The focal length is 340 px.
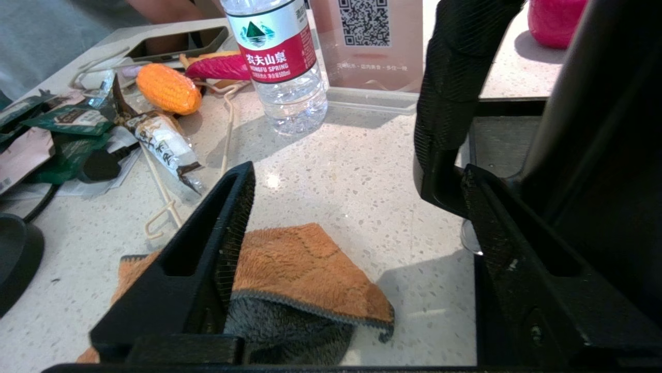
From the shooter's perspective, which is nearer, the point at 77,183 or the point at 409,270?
the point at 409,270

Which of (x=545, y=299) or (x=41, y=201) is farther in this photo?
(x=41, y=201)

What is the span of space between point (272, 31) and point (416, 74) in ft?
0.447

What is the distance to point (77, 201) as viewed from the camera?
327 mm

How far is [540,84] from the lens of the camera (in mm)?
312

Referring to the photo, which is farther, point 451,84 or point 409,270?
point 409,270

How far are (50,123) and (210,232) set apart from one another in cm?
40.6

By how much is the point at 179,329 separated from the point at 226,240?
31 millimetres

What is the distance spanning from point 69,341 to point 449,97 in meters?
0.287

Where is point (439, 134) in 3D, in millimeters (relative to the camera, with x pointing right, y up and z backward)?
(42, 21, -130)

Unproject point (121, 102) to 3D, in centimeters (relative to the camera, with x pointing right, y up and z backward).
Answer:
(-23.6, 9.8, -37.8)

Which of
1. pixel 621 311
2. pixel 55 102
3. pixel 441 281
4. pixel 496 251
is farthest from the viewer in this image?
pixel 55 102

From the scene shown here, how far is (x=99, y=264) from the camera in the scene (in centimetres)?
27.0

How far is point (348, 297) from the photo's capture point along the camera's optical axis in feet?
0.620

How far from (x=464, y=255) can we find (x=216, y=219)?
0.565 feet

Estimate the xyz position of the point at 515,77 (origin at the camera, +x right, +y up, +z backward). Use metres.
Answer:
(0.182, 0.109, -0.325)

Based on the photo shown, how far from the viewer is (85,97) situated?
0.423 meters

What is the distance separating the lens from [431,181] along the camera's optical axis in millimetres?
146

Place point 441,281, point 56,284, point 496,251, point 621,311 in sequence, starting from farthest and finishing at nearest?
point 56,284 → point 441,281 → point 496,251 → point 621,311

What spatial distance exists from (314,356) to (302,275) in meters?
0.044

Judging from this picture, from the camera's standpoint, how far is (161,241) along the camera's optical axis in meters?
0.272

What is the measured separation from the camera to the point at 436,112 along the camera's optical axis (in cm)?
12.5

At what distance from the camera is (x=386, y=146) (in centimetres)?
29.6
